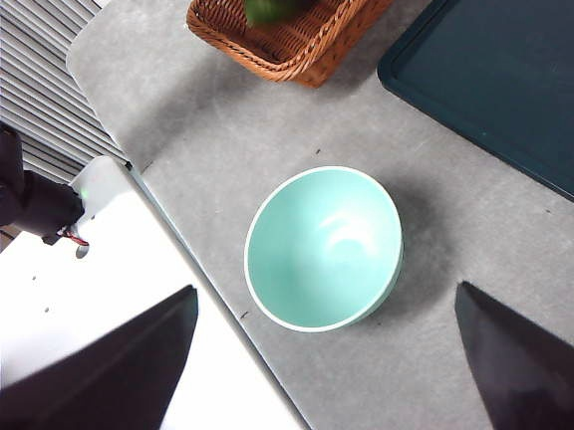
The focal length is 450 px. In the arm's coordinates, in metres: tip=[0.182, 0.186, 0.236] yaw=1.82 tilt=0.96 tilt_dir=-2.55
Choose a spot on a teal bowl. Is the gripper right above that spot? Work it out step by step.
Teal bowl: at (324, 251)
Going straight down, the gripper lands at: (466, 382)
Offset right in the image ~ -0.097 m
Offset up in the image ~ 0.101 m
Image right, in the arm's axes = (cos(yaw), sin(yaw)) = (cos(1.82), sin(1.82)) = (-0.247, 0.969)
Image up, in the arm's axes = (-sin(yaw), cos(yaw)) = (-0.969, -0.247)
Move = offset right * image right + offset up * image up = -0.097 * (-0.247, 0.969) + 0.101 * (-0.969, -0.247) = (-0.074, -0.119) m
Goal = tip + move = (0.182, 0.186) + (-0.074, -0.119) = (0.108, 0.067) m
Distance to move = sqrt((-0.074)**2 + (-0.119)**2) = 0.140 m
Lined up (within 0.02 m)? 0.140 >= 0.02, so no
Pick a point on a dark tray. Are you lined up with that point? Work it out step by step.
Dark tray: at (519, 57)
Going straight down, the gripper lands at: (466, 382)
Offset right in the image ~ 0.079 m
Offset up in the image ~ 0.242 m
Image right, in the arm's axes = (cos(yaw), sin(yaw)) = (cos(1.82), sin(1.82)) = (-0.247, 0.969)
Image up, in the arm's axes = (-sin(yaw), cos(yaw)) = (-0.969, -0.247)
Move = offset right * image right + offset up * image up = 0.079 * (-0.247, 0.969) + 0.242 * (-0.969, -0.247) = (-0.254, 0.017) m
Goal = tip + move = (0.182, 0.186) + (-0.254, 0.017) = (-0.072, 0.203) m
Distance to move = sqrt((-0.254)**2 + 0.017**2) = 0.255 m
Lined up (within 0.02 m)? 0.255 >= 0.02, so no
